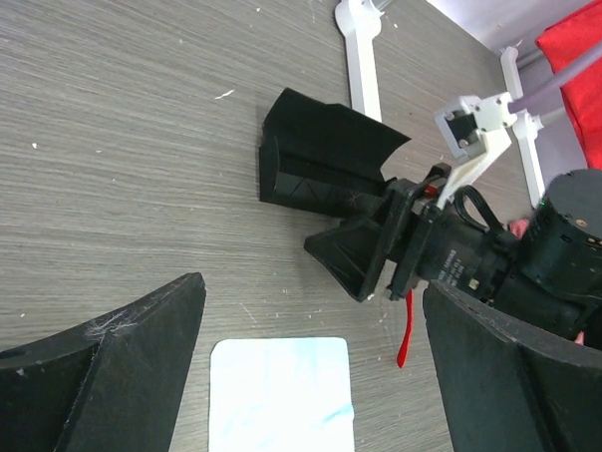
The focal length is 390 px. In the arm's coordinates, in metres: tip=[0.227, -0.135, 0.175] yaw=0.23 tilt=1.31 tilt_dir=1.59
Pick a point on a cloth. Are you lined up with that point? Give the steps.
Cloth: pixel (282, 413)
Spot straight below the gripper: (168, 330)
Offset right in the picture: about 0.100 m
Offset up in the picture: about -0.056 m
Picture right, in the arm's axes = (cos(yaw), sin(yaw)) = (cos(0.23), sin(0.23)) = (0.974, 0.228)
Picture up, in the arm's axes = (-sin(yaw), cos(yaw)) = (-0.228, 0.974)
Move = offset right * picture right + offset up * picture up = 0.100 * (0.974, 0.228) + (-0.056) * (-0.228, 0.974) = (0.110, -0.032) m
Goal = tip + move = (0.227, -0.135) + (0.110, -0.032) = (0.337, -0.167) m
Distance to move = sqrt(0.110^2 + (-0.032)^2) = 0.115 m
Lined up (within 0.02 m)? 0.115 >= 0.02, so no
